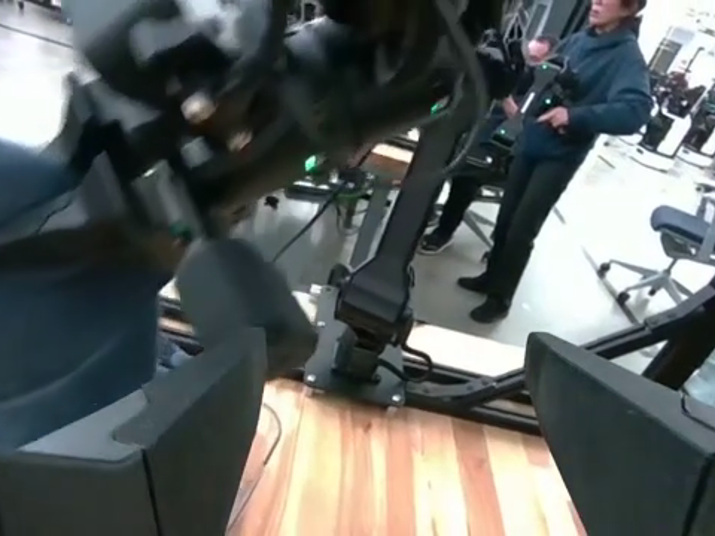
Q1. How far does the camera sit from the point at [155, 46]? Use inches.
A1. 5.1 inches

Q2. How far does the camera sit from the point at [186, 198]? Use inches.
A2. 7.1 inches

Q3. How far does the camera sit from the point at [73, 265]? Use inches.
A3. 7.8 inches

